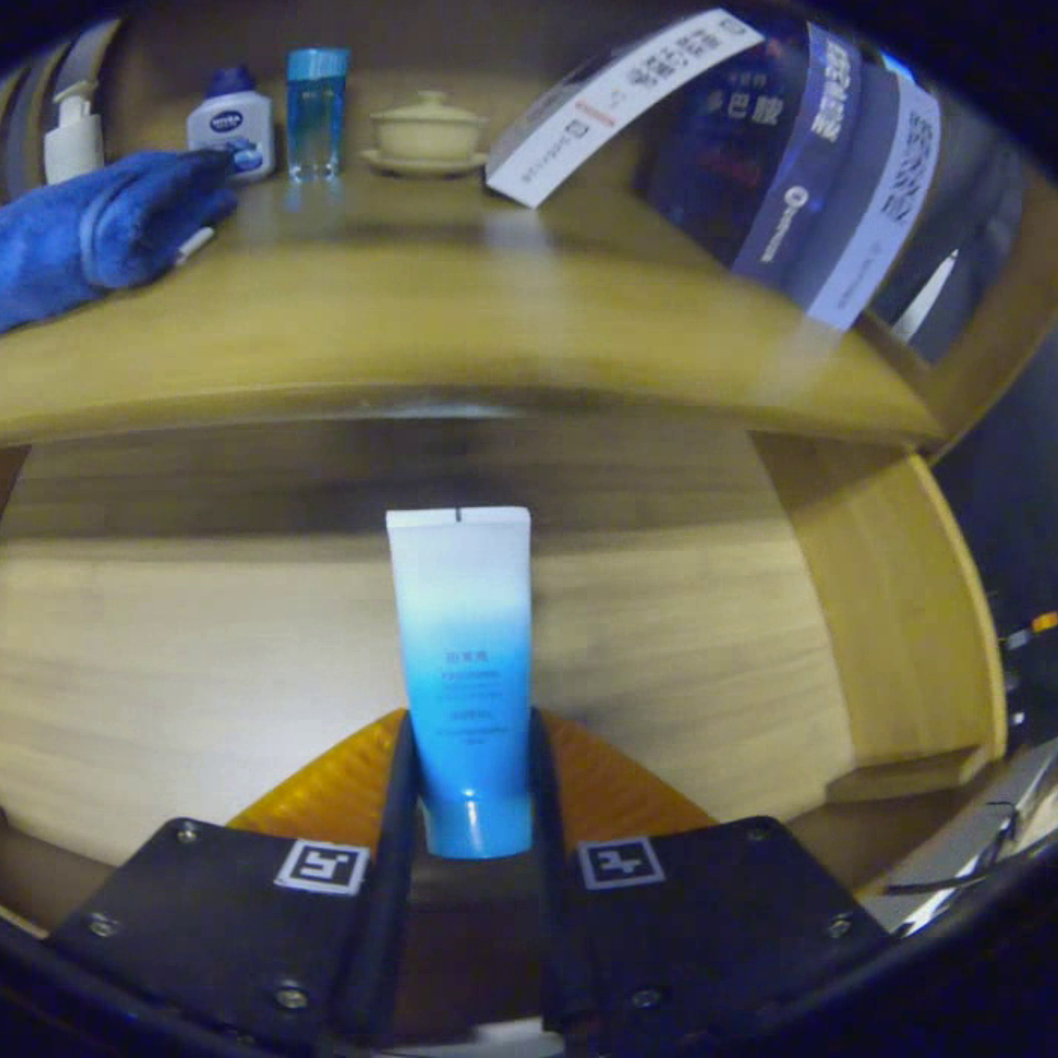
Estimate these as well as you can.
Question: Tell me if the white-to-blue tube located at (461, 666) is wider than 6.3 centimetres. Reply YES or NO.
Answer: NO.

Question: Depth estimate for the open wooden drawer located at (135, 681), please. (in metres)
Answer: 0.171 metres.

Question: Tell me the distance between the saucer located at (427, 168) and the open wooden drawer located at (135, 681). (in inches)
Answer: 14.2 inches.

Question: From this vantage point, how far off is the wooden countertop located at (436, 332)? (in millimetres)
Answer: 128 millimetres.

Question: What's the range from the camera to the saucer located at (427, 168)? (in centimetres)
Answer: 22.3 centimetres.

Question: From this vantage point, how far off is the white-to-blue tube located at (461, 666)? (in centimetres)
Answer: 11.7 centimetres.

